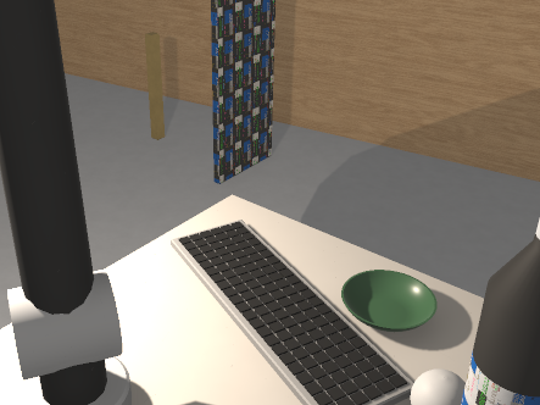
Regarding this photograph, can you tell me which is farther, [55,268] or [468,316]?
[468,316]

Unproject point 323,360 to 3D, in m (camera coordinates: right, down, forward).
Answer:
(0.066, 0.195, 0.836)

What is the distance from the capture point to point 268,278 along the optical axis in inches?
38.50

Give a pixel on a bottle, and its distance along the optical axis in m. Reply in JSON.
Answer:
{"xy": [523, 356], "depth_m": 0.590}

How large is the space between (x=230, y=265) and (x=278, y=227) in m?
0.156

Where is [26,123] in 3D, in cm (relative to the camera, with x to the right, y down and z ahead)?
(-22.2, -7.1, 59.8)

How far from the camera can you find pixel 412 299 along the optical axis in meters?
0.958

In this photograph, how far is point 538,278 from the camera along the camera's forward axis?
22.50 inches

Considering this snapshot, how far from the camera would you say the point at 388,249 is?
263.5cm

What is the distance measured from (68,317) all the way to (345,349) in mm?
356

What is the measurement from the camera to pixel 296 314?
91.5cm

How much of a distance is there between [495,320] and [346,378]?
0.260 m

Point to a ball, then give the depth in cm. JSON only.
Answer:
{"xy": [438, 399], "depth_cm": 73.4}

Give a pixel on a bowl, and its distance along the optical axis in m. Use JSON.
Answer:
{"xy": [389, 300], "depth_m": 0.963}

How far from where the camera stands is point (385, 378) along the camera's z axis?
816 millimetres

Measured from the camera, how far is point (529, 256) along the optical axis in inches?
22.82

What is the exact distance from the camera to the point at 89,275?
0.688 meters

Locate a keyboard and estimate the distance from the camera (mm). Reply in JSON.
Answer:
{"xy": [294, 327], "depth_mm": 887}

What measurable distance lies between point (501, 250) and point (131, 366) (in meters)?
2.107
